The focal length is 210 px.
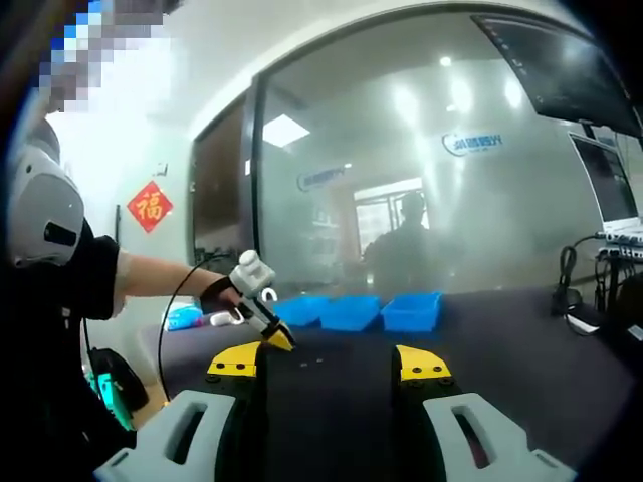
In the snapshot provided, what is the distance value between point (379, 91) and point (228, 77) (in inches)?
52.33

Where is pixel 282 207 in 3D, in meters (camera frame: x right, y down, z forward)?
(-0.239, -0.190, 0.992)

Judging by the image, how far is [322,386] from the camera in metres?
0.246

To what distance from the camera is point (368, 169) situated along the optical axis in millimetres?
777

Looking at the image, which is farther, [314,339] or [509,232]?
[509,232]

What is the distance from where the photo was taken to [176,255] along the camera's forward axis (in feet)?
4.672

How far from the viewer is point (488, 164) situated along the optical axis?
1.816ft

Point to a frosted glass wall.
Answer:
[422, 171]

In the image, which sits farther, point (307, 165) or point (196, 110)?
point (196, 110)

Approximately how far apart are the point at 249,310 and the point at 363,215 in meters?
0.570

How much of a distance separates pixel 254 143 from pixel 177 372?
1168 millimetres

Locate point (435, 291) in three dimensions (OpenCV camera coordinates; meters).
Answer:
(0.359, 0.157, 0.669)

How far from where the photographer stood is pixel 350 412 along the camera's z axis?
18.3 centimetres

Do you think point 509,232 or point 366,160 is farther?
point 366,160

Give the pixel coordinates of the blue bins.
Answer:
(352, 311)

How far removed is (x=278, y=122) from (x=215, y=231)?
0.914m

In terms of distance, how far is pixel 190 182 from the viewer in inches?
61.23

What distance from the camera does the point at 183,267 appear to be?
328mm

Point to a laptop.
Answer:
[615, 201]

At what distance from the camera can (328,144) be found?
2.822 feet
